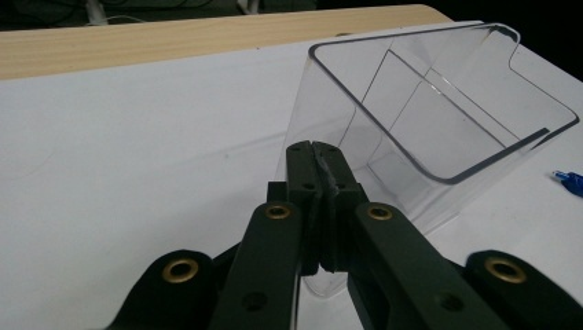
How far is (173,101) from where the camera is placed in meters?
0.213

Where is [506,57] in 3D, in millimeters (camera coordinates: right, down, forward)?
(113, -57, 155)

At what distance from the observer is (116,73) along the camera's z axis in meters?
0.218

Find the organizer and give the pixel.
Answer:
(428, 124)

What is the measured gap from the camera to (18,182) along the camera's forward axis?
0.153m

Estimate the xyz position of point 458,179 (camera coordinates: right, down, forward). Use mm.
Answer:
(41, 3, 73)

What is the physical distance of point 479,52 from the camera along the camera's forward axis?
6.30 inches

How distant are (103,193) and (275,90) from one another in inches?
5.66

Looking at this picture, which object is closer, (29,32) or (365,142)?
(365,142)

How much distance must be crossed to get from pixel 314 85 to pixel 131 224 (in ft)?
0.389

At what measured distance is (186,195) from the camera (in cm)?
16.9

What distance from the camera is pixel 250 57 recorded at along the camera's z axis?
26.5 centimetres

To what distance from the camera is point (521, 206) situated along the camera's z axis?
220mm

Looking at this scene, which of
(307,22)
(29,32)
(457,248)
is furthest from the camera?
(307,22)

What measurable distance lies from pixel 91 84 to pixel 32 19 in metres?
1.487

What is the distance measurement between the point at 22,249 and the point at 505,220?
0.924 feet

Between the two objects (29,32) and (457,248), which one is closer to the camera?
(457,248)

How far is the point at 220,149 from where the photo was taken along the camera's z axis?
7.67 inches
